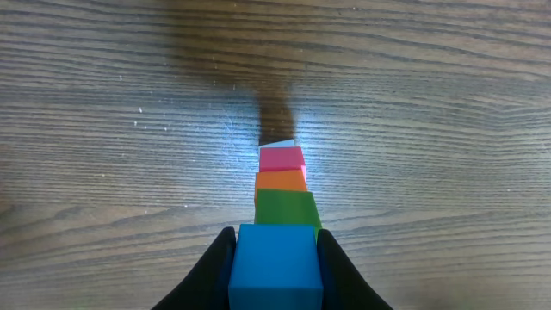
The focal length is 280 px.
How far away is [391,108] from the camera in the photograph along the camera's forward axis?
0.196 m

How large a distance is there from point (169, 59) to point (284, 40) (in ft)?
0.243

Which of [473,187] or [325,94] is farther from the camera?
[473,187]

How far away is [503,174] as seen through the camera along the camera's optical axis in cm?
22.1

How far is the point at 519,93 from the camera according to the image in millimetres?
194

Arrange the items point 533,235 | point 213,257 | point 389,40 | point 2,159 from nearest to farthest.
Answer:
point 213,257, point 389,40, point 2,159, point 533,235

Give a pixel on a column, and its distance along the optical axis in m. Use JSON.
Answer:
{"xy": [281, 179], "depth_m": 0.145}

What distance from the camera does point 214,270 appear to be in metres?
0.074

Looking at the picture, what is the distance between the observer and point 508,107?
7.81 inches

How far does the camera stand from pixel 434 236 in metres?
0.246

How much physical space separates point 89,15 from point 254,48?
0.099m

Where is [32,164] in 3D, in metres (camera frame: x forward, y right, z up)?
(0.204, -0.179, -0.005)

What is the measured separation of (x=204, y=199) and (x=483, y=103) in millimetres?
216

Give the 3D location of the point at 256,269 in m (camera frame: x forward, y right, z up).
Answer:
(0.081, -0.005, -0.032)

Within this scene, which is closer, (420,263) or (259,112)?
(259,112)

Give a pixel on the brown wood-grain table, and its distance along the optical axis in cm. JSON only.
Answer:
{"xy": [102, 102], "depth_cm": 18.7}

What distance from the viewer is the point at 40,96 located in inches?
7.26

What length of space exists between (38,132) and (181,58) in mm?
117

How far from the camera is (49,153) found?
0.201 m
